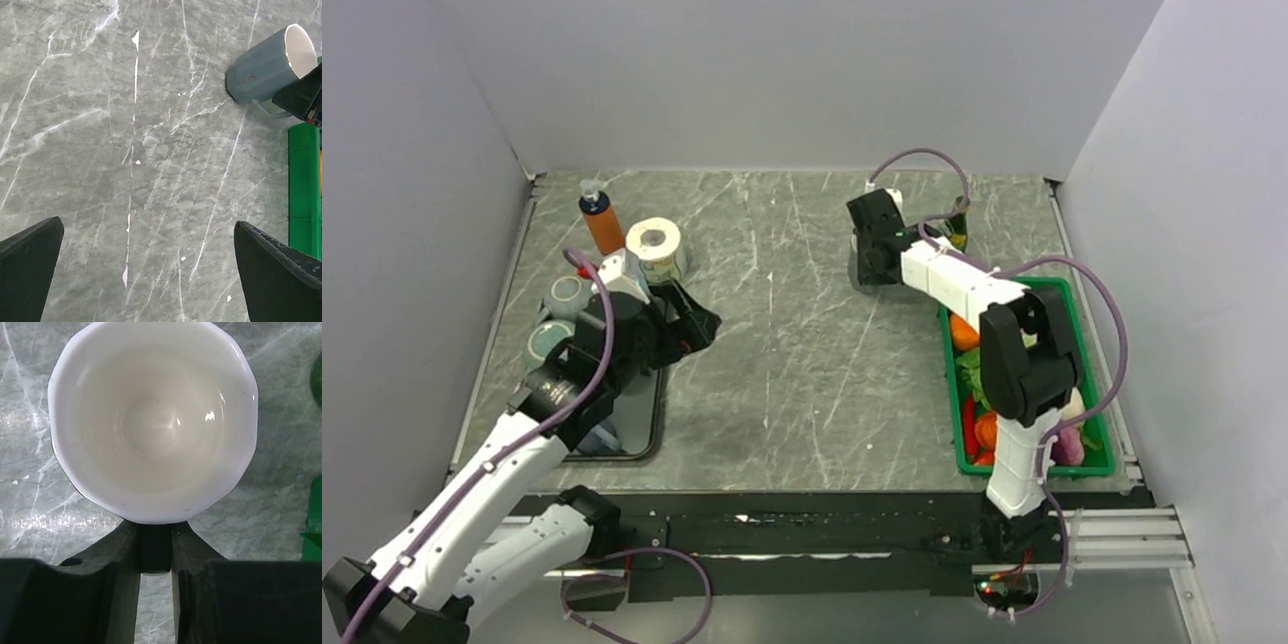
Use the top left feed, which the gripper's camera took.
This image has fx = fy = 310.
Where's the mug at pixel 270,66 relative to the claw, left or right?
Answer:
right
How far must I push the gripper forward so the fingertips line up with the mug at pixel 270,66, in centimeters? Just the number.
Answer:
30.0
